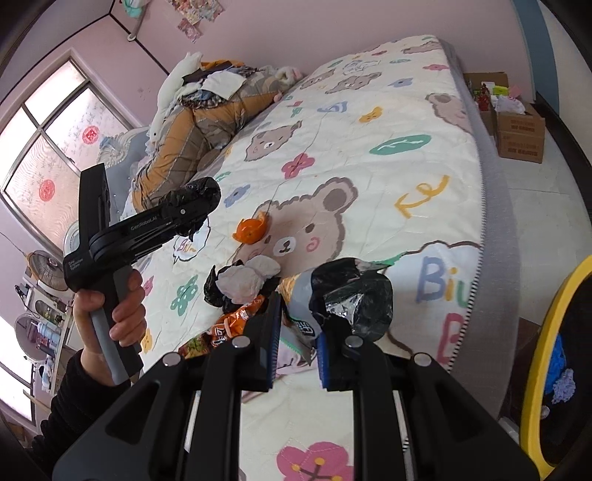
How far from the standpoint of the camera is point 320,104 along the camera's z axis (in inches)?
26.81

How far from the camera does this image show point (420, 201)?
0.243 m

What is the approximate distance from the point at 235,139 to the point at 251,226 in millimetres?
1030

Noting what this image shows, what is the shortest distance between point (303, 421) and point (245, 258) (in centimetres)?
27.8

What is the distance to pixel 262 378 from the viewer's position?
0.204 ft

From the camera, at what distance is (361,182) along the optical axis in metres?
0.320

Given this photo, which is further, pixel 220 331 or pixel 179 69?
pixel 179 69

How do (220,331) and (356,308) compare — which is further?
(220,331)

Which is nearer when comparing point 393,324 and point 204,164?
point 393,324

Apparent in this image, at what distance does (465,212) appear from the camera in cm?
20.6

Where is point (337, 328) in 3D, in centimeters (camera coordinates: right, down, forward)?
(1.6, 3.6, 8.7)

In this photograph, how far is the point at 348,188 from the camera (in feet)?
1.073

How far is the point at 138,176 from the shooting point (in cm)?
112.6

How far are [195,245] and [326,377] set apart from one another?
52.4 centimetres

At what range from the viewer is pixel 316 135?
1.729ft

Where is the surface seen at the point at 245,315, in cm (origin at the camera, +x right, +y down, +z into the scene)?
(-5.1, 7.4, 21.3)

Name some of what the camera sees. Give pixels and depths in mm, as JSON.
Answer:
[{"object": "white tissue", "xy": [244, 281], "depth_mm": 284}, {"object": "orange peel", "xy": [251, 229], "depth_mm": 385}]

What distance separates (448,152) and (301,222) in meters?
0.254
